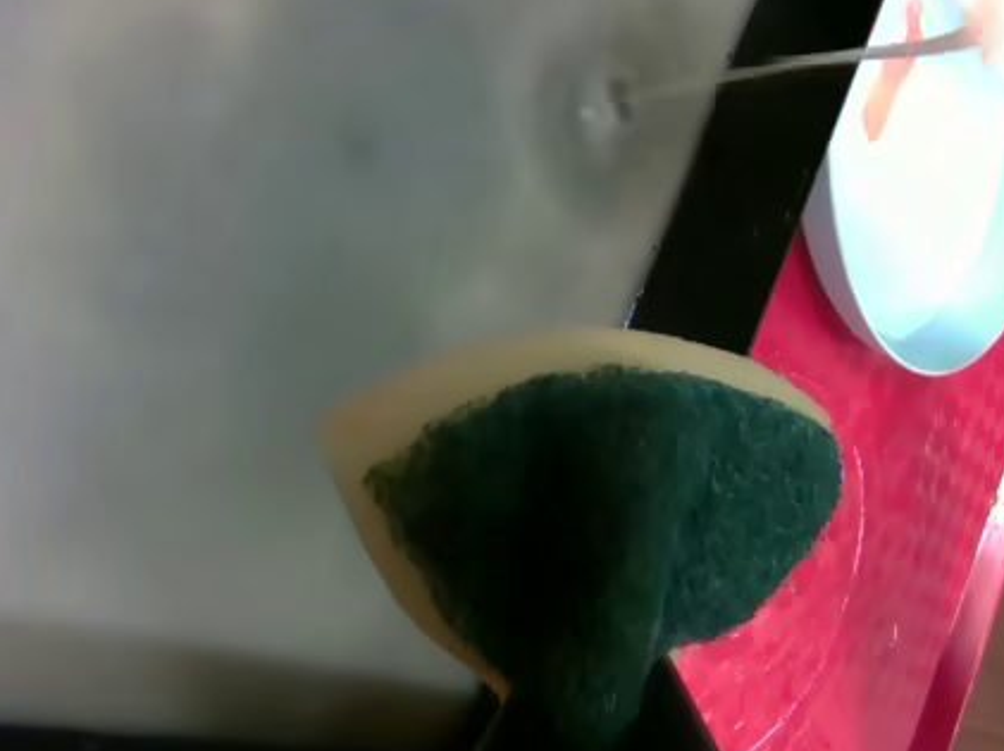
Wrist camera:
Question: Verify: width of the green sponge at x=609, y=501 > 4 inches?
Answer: No

